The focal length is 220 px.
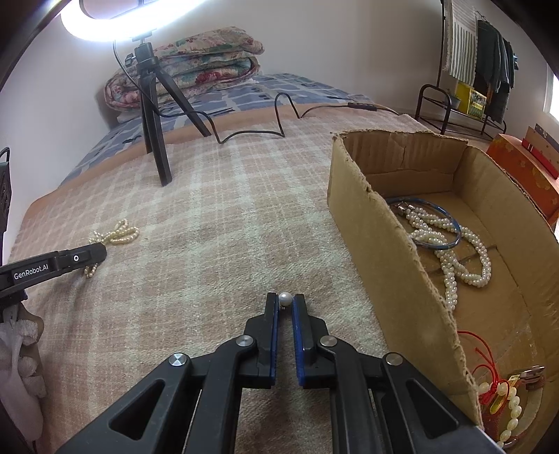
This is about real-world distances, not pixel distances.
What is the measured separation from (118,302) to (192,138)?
287 mm

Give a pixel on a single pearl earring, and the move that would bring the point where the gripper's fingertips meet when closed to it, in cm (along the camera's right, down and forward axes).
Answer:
[285,299], offset (0.1, -0.4, -1.1)

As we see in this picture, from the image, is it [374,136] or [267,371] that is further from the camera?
[374,136]

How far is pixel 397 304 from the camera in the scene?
8.0cm

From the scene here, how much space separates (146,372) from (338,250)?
0.495 feet

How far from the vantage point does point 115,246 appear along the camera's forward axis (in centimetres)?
16.1

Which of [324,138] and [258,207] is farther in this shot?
[324,138]

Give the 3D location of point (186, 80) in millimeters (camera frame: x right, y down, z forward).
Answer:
(-421, -716, 677)

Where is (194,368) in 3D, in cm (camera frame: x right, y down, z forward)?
(-3.0, 4.4, 6.1)

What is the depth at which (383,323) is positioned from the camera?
9.8cm

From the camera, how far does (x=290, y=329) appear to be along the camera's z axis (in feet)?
0.368

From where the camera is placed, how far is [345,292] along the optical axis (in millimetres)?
124

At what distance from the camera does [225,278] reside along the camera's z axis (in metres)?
0.136

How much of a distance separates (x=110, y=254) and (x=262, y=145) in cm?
22.0

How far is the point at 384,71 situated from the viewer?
3.869 ft

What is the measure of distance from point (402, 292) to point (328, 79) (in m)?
1.706

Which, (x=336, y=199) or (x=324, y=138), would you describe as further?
(x=324, y=138)

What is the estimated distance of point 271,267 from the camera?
0.457 feet

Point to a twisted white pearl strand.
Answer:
[450,251]

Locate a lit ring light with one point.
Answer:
[115, 21]

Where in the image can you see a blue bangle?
(450, 223)
